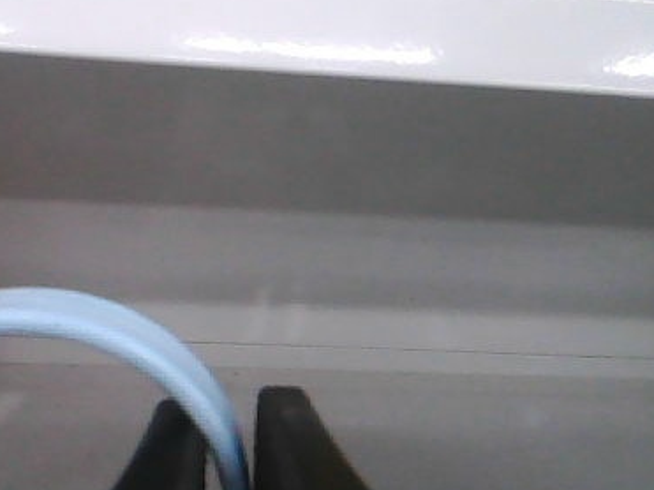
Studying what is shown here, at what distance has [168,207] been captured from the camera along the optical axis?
57.8cm

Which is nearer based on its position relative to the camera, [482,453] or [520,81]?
[520,81]

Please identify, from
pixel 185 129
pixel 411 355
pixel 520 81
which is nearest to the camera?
pixel 520 81

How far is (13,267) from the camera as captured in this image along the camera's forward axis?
570 mm

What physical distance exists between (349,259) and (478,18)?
39.4 cm

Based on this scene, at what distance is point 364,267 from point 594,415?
19.9 centimetres

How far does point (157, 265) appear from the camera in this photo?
23.25 inches

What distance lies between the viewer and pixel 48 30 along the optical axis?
20.8 centimetres

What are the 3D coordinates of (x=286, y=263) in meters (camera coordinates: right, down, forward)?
(-0.029, 0.013, 0.611)

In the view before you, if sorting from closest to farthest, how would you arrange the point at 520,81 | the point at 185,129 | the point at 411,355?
the point at 520,81 < the point at 185,129 < the point at 411,355

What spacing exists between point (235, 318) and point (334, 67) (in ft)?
1.338

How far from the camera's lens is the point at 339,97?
57.6 centimetres

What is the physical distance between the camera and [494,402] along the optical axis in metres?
0.644

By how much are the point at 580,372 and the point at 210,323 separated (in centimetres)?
29.4

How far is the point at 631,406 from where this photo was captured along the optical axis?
0.678 meters

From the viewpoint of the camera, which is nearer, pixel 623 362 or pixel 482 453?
pixel 482 453

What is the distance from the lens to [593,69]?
246 millimetres

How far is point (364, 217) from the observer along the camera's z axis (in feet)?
2.007

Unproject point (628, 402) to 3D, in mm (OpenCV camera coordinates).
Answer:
(223, 118, 683)

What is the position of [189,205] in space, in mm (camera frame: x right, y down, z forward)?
(-93, -27, 581)

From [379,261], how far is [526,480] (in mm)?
173

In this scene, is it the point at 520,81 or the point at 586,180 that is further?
the point at 586,180

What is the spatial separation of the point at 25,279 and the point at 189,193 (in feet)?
0.421
